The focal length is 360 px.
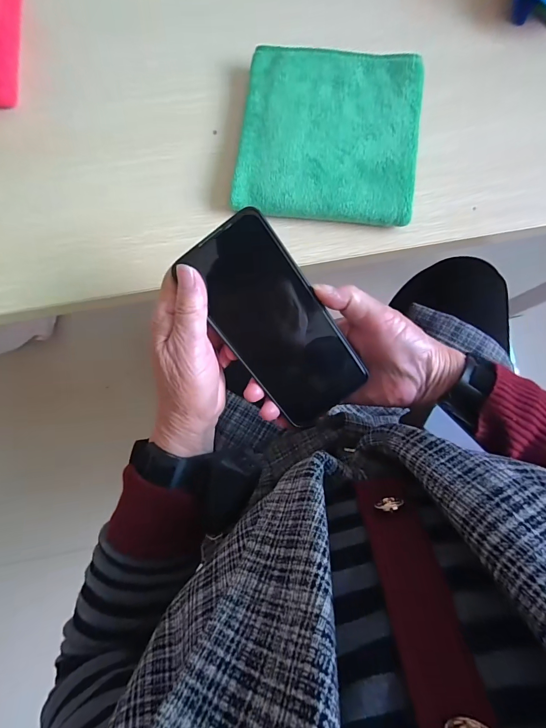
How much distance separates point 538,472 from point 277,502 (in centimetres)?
14.1

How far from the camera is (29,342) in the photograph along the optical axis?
42.83 inches

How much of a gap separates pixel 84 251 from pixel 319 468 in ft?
1.019

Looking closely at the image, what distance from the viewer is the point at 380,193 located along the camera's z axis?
33.4cm

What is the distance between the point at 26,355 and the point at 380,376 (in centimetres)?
118.9

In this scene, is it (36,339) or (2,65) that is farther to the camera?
(36,339)

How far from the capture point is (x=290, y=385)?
0.474m

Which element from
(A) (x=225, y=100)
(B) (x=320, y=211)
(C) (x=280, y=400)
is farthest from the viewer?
(C) (x=280, y=400)

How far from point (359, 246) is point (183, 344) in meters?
0.212

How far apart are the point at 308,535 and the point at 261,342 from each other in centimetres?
32.2

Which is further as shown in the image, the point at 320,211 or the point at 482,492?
the point at 320,211

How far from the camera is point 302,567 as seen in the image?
6.38 inches

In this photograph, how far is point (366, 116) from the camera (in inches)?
13.71

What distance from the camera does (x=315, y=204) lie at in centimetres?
33.4

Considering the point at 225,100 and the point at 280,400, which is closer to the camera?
the point at 225,100

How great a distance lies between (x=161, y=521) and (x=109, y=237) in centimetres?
26.9

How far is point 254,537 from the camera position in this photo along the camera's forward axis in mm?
192

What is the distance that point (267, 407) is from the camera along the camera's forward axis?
11.05 inches

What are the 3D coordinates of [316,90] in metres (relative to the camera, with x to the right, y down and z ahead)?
(0.043, -0.268, 0.353)

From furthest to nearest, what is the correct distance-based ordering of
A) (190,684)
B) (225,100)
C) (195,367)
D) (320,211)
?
(225,100) → (320,211) → (195,367) → (190,684)

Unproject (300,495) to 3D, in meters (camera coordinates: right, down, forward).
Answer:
(0.015, 0.072, 0.197)

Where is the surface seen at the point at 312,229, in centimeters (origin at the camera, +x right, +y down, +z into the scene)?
(3.9, -13.2, 35.4)

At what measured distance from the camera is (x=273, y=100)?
0.352 meters
